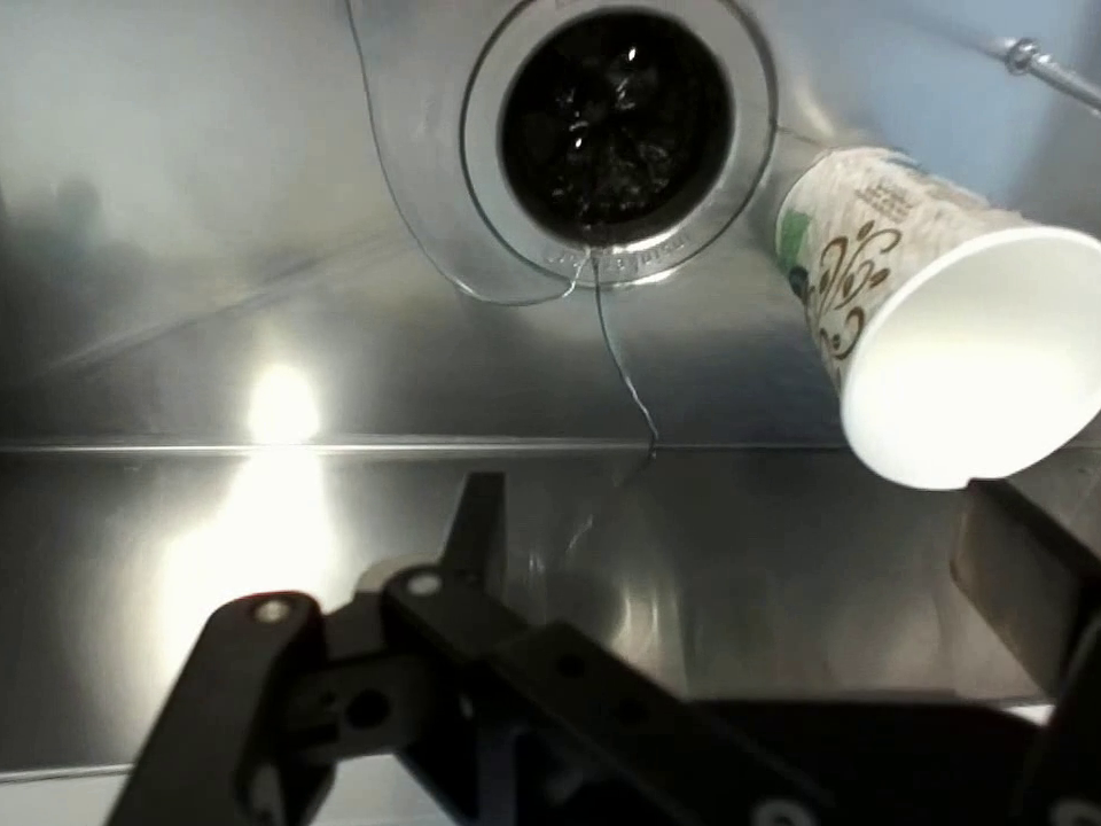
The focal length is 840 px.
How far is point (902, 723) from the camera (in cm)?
9.2
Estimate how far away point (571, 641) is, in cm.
9.6
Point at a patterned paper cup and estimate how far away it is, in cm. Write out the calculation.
Location: (974, 311)
Edges: (875, 470), (990, 207)
Span in the image = sqrt((990 - 875)^2 + (470 - 207)^2) = 287 px
True span ≈ 8.4 cm
Depth = focal length * true span / span in the image = 840 * 8.4 / 287 = 24.6 cm
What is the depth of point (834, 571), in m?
0.351
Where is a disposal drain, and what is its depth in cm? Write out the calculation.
Location: (617, 110)
Edges: (463, 142), (768, 142)
Span in the image = 768 - 463 = 305 px
True span ≈ 11.7 cm
Depth = focal length * true span / span in the image = 840 * 11.7 / 305 = 32.2 cm
